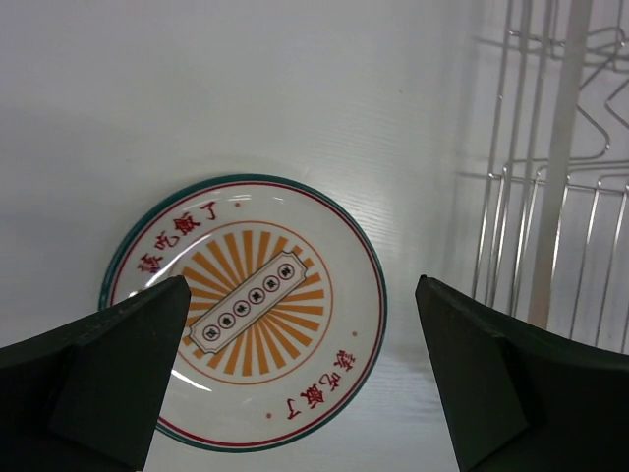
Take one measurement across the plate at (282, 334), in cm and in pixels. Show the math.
Actual size ≈ 19.9 cm
Opposite edges: (193, 185), (309, 432)
Size in the image = √((309 − 193)² + (432 − 185)²) = 273 px
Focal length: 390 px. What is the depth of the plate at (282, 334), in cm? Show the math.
Distance from the camera = focal length × actual size ÷ size in the image = 390 × 19.9 ÷ 273 = 28.4 cm
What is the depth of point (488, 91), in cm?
31.3
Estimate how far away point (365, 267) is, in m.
0.290
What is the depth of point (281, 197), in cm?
27.2
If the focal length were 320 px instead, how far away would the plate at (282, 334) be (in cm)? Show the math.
Distance from the camera = focal length × actual size ÷ size in the image = 320 × 19.9 ÷ 273 = 23.3 cm
